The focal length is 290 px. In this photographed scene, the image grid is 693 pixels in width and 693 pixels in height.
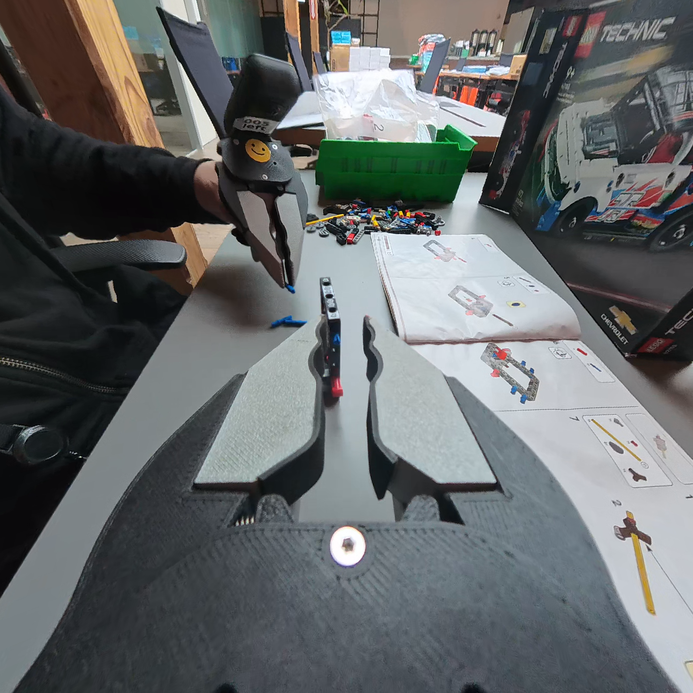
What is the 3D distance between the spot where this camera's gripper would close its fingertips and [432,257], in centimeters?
33.0

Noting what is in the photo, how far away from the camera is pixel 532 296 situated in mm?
339

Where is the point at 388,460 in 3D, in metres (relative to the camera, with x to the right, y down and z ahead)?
(0.010, 0.027, 0.069)

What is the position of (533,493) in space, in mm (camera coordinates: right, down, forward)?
(40, 31, 62)

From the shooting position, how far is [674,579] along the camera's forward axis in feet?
0.54

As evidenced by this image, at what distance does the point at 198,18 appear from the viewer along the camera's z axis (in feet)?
12.11

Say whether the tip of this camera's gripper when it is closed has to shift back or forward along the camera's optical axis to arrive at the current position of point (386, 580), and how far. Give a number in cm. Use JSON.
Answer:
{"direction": "back", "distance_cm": 10.7}

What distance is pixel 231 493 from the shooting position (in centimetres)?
6.2

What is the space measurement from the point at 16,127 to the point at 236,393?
1.528 ft

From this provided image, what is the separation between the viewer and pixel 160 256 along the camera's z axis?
48.1 cm

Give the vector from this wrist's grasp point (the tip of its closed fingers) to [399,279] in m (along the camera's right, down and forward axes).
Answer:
(0.070, -0.074, 0.230)

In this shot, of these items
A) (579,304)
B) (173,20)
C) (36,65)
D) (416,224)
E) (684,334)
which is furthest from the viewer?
(173,20)

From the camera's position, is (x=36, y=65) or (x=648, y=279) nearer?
(x=648, y=279)

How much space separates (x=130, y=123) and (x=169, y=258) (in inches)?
22.50

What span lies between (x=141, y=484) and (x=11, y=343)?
0.27m

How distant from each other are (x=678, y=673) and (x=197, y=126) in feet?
16.85

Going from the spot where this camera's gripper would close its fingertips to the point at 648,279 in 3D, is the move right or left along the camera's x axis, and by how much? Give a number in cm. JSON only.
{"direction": "right", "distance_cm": 28.8}

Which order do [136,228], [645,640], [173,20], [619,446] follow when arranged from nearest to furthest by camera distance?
[645,640], [619,446], [136,228], [173,20]

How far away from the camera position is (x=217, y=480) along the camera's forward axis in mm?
64

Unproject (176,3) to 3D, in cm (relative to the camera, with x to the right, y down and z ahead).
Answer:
(-193.4, -390.3, 330.4)

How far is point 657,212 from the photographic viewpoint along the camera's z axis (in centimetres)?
27.5

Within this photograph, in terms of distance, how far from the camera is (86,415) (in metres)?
0.25

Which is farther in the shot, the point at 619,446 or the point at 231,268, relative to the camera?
the point at 231,268

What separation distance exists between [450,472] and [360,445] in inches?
6.37

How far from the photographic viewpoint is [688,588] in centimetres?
16.1

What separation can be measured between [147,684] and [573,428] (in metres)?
0.28

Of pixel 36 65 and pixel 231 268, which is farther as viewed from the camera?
pixel 36 65
